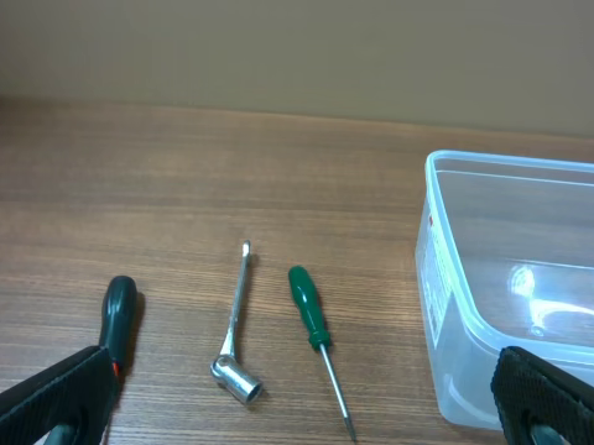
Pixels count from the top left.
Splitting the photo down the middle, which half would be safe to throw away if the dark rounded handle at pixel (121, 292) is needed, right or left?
Right.
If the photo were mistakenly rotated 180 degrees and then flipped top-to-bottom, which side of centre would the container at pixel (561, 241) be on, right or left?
Left.
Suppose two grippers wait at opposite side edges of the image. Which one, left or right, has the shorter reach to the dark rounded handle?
Left.
